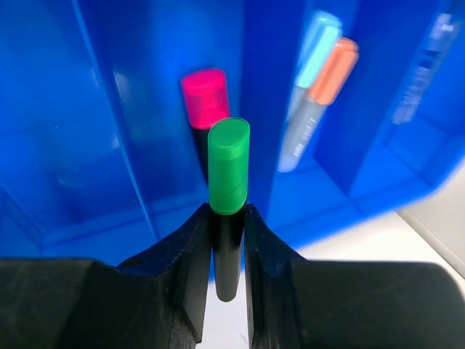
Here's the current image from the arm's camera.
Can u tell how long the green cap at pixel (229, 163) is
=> close to 0.041 m
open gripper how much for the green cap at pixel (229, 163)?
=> That'd be about 0.015 m.
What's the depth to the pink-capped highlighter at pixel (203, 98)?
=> I'd say 0.171 m.
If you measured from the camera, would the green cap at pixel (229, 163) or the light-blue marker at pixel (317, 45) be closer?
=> It's the green cap.
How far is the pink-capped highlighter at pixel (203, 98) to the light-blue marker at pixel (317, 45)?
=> Looks like 0.077 m.
